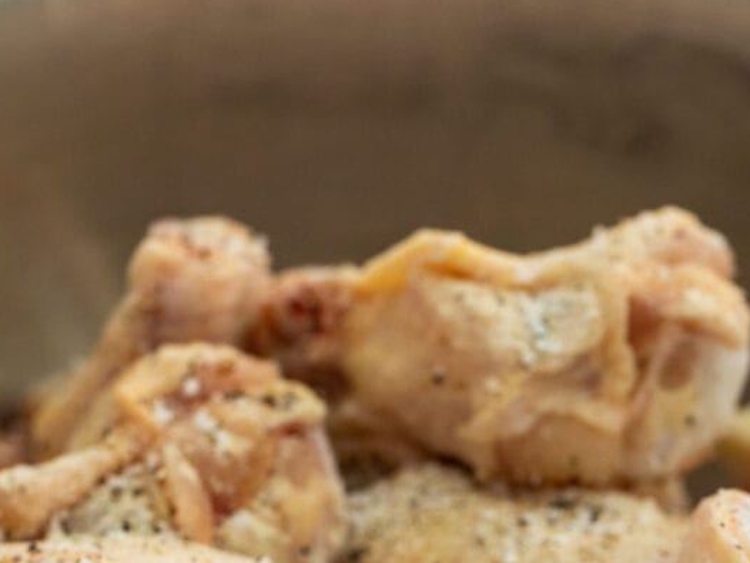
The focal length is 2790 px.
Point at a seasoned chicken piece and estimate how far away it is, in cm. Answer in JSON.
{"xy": [529, 349], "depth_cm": 48.0}
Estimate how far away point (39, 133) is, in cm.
58.7
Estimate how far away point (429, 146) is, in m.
0.606
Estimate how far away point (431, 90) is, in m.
0.603
